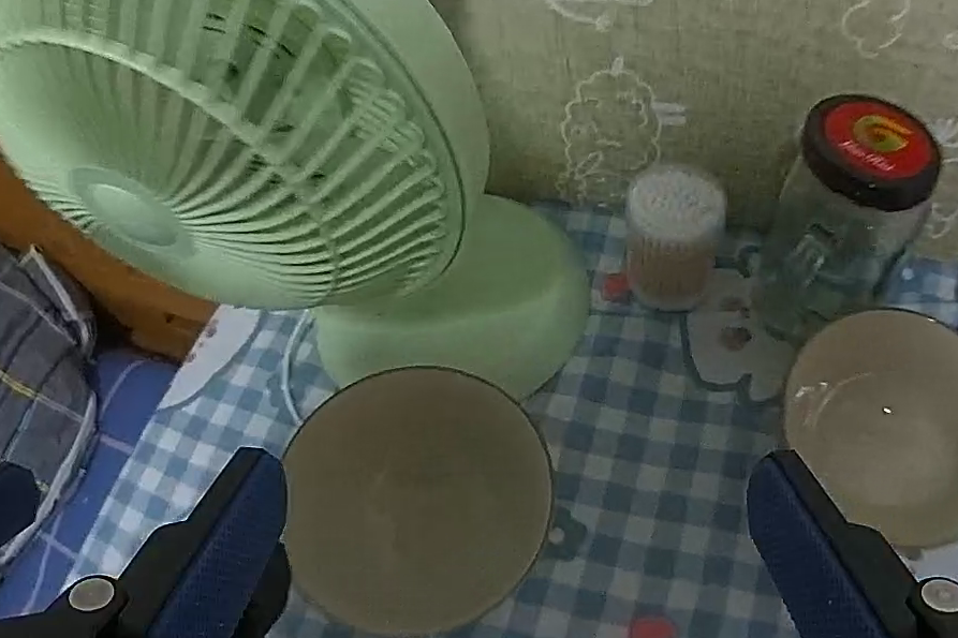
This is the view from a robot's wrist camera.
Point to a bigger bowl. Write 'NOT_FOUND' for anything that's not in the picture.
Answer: (416, 502)
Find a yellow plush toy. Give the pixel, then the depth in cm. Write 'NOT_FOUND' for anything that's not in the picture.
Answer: NOT_FOUND
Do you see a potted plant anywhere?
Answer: nope
